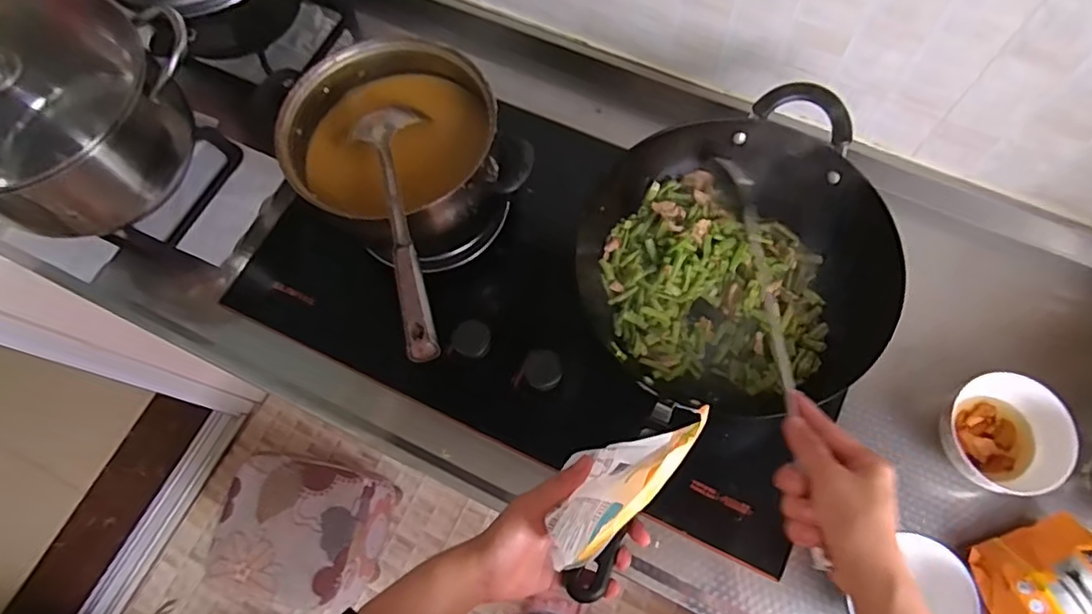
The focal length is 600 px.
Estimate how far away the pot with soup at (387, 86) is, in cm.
69.6
